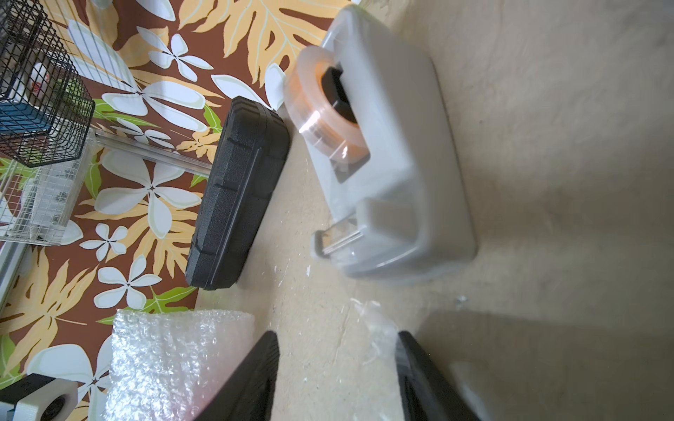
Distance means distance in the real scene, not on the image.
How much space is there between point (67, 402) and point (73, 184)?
1.643ft

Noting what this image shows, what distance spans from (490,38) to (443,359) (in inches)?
4.82

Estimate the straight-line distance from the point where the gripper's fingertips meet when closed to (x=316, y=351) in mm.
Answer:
70

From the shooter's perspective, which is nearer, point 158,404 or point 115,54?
point 158,404

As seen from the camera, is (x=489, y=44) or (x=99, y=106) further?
(x=99, y=106)

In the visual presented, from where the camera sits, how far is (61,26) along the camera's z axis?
0.345 m

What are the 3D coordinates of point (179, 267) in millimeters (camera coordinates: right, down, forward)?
(-503, 172, 761)

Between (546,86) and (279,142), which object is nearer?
(546,86)

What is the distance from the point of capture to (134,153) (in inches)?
28.61

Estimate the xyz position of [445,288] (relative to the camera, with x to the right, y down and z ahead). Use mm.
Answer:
(43, 29, 93)

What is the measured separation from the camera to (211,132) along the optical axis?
59.6 centimetres

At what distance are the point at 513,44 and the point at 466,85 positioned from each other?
1.9 centimetres

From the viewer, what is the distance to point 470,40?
0.353 feet

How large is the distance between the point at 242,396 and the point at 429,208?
0.075m

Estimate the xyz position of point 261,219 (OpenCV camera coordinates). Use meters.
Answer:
(-0.099, 0.012, 0.320)

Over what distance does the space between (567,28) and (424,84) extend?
0.153 feet

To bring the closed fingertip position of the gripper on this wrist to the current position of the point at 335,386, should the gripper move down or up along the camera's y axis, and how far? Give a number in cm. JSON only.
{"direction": "down", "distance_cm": 4.1}

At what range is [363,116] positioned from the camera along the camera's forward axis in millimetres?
93

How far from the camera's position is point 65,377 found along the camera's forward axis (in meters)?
0.596

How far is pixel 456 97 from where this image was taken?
107 millimetres

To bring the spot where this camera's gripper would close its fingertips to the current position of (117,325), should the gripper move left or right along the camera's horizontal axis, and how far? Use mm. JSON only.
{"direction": "left", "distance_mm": 187}

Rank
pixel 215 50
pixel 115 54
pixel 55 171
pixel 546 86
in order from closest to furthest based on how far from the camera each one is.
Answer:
1. pixel 546 86
2. pixel 215 50
3. pixel 115 54
4. pixel 55 171

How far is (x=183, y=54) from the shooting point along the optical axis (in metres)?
0.367

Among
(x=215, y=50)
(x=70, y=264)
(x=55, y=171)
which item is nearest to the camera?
(x=215, y=50)

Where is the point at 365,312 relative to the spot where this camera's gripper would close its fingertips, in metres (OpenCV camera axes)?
(0.016, 0.000, 0.030)

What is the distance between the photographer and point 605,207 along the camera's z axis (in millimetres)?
62

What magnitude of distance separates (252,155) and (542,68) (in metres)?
0.249
